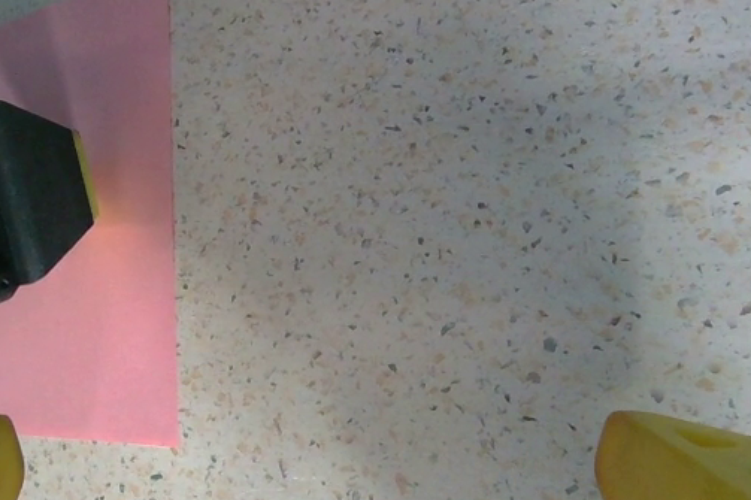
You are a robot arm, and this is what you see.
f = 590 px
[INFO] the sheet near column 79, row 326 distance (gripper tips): 7.0 inches
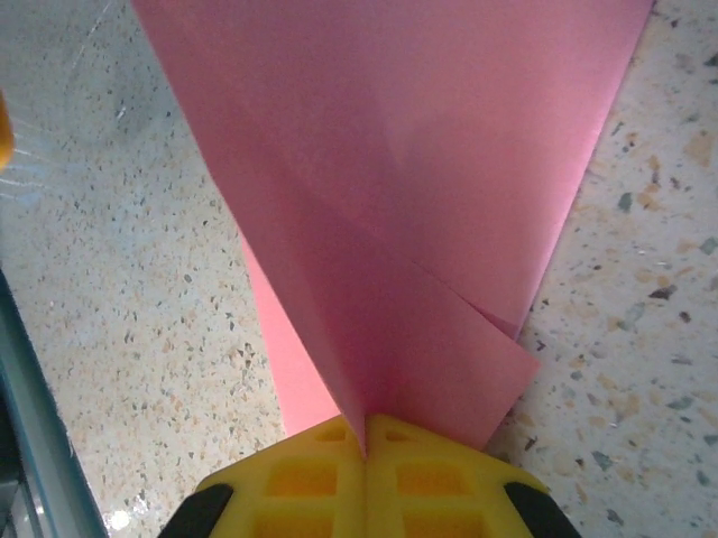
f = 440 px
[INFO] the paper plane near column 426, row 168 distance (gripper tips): 2.2 inches
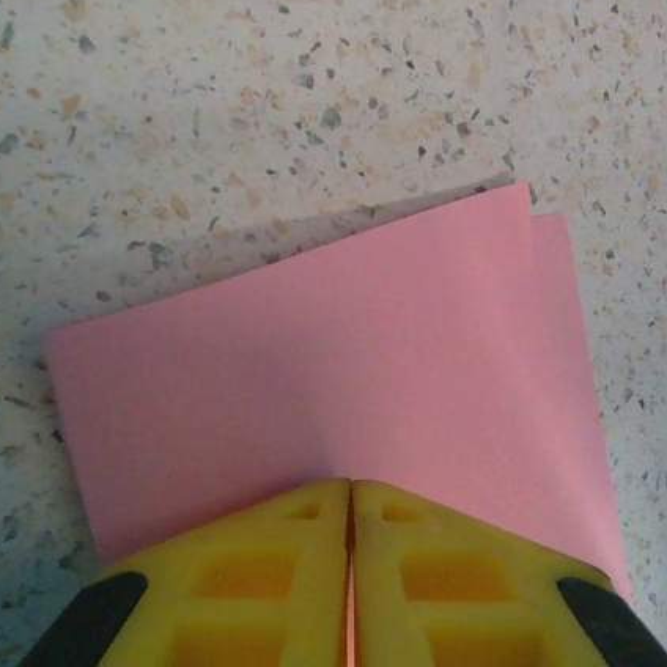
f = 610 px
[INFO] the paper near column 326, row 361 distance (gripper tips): 0.9 inches
